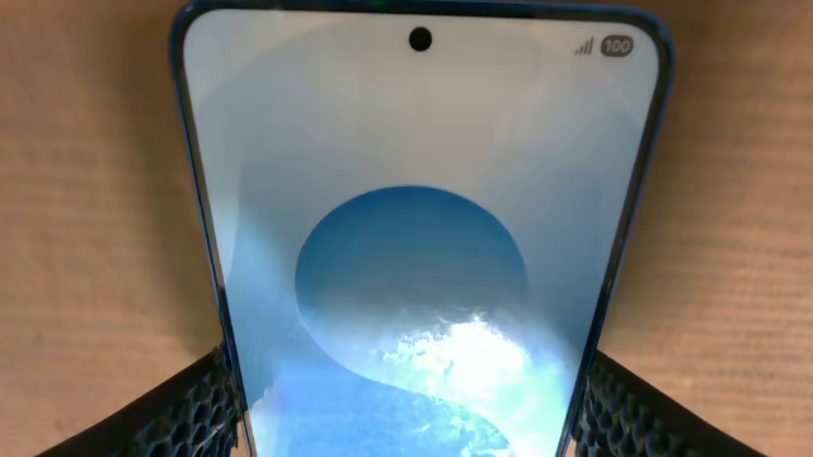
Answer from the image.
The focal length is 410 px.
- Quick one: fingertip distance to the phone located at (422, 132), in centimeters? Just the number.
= 5.7
